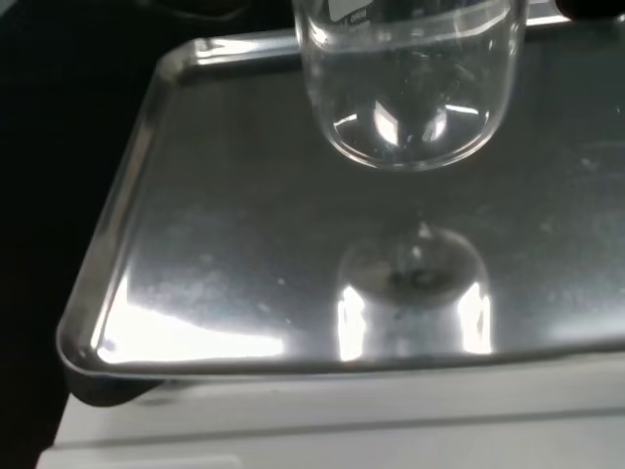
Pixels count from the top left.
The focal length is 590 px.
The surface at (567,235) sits 16 centimetres from the camera.
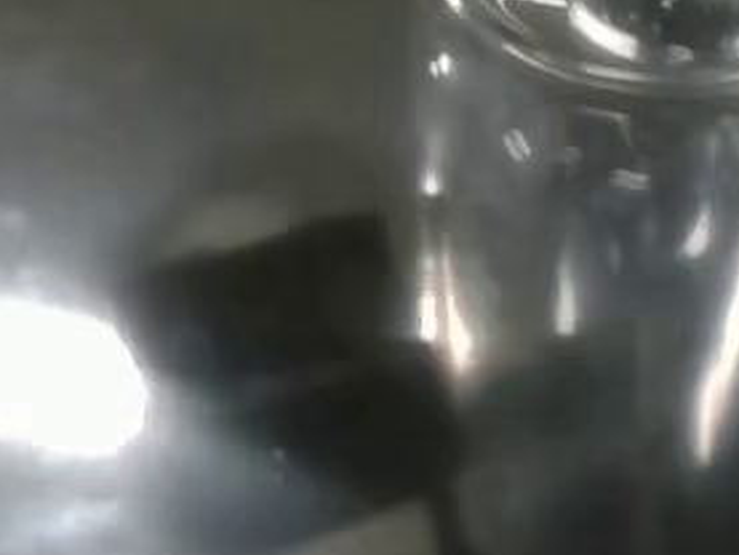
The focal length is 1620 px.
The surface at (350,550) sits 11 centimetres from the camera.
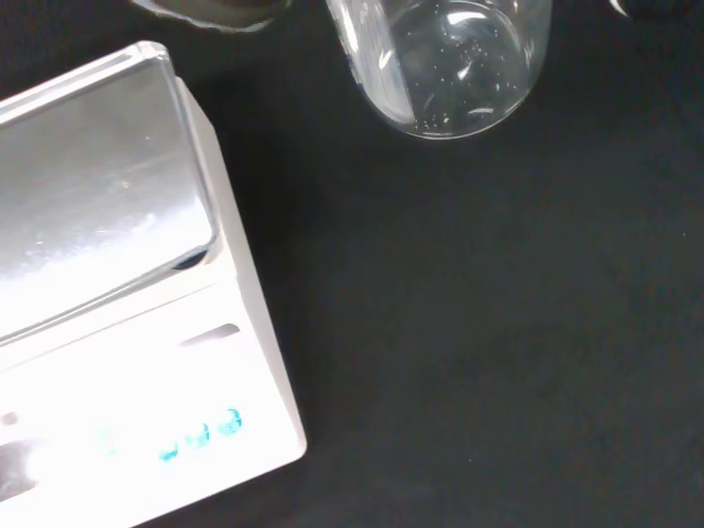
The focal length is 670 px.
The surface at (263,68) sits 43 centimetres from the camera.
